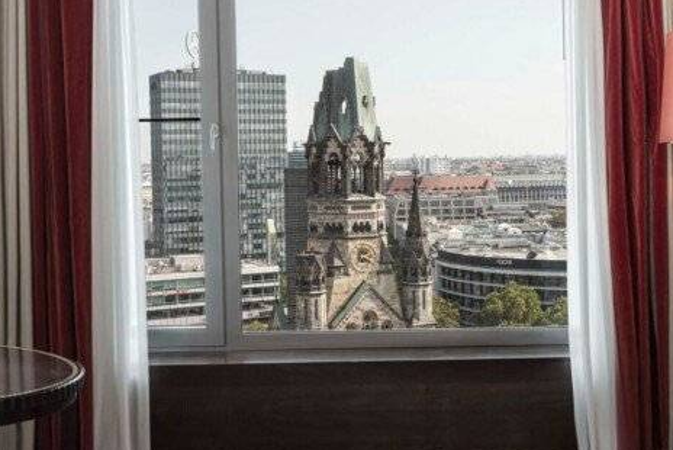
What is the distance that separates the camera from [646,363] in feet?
13.6

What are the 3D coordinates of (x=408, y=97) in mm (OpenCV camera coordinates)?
(277, -489, 4428)

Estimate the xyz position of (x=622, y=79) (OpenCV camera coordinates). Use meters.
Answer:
(1.03, -0.52, 4.11)

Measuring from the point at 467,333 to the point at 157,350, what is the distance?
120 cm

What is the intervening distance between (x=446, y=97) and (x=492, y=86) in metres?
0.18

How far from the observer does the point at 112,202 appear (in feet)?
13.7

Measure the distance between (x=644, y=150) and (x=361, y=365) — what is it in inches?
51.4

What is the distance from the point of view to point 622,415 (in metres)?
4.11

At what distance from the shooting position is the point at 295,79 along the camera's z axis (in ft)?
14.5

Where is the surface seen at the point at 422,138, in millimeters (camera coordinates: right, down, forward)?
(334, -334, 4436)

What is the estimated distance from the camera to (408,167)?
14.6 feet

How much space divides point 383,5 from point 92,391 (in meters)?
1.82

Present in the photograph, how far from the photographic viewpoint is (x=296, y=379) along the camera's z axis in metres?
4.31

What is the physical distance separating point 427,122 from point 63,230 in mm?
1424

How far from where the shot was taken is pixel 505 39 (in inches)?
173

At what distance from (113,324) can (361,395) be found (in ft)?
3.13

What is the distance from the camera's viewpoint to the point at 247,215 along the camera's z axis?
4.44 m

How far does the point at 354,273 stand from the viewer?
447cm
